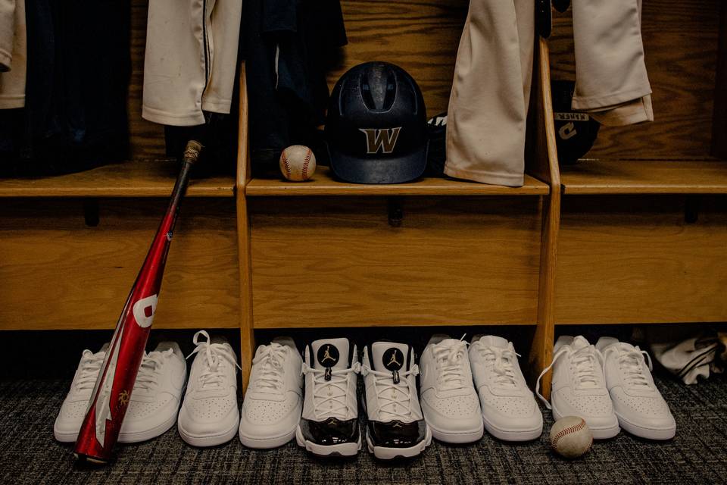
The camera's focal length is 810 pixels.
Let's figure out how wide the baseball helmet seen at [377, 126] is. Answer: 0.19 meters
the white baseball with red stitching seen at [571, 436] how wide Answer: 0.07 meters
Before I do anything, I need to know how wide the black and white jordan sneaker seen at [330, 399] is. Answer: 0.10 meters
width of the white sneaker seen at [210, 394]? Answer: 0.09 meters
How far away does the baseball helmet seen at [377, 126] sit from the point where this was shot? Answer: 1.54 meters
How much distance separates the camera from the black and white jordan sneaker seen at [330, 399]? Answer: 1.46 meters
